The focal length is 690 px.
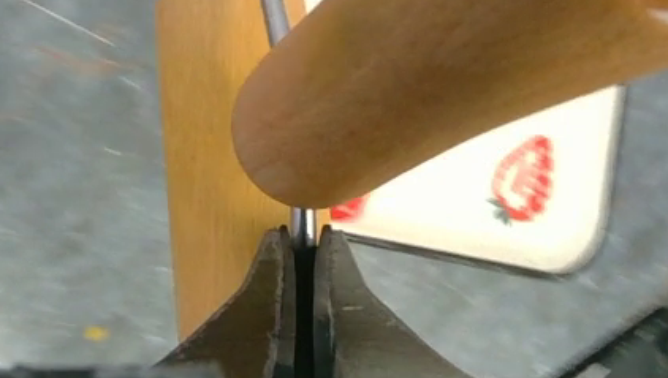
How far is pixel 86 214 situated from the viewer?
0.354 m

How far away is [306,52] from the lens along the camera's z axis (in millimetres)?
90

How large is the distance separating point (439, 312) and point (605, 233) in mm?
142

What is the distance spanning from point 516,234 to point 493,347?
0.245ft

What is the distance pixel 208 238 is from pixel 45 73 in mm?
226

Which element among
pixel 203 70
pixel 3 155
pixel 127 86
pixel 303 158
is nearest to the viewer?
pixel 303 158

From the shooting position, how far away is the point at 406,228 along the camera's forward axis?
421 millimetres

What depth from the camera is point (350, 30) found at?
0.257 feet

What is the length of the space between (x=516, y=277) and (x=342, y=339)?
1.272 feet

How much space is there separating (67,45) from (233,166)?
0.229 m

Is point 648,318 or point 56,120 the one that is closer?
point 56,120

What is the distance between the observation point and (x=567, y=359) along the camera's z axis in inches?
18.71

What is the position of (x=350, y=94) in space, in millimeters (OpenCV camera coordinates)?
(2, -12, 84)

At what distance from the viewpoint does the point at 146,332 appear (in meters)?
0.367

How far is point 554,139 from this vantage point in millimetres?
463

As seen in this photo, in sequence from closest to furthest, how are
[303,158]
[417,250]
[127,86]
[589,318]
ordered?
[303,158]
[127,86]
[417,250]
[589,318]

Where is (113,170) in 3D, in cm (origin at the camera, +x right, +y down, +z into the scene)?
(-11.7, -1.0, 35.9)

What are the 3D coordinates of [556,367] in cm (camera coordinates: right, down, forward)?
(15.0, 12.1, 47.2)

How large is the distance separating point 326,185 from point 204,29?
0.076 m

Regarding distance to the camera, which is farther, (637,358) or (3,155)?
(637,358)

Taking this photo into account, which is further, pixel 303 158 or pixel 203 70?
pixel 203 70

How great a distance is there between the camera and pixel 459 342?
442mm

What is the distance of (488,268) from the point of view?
17.60 inches
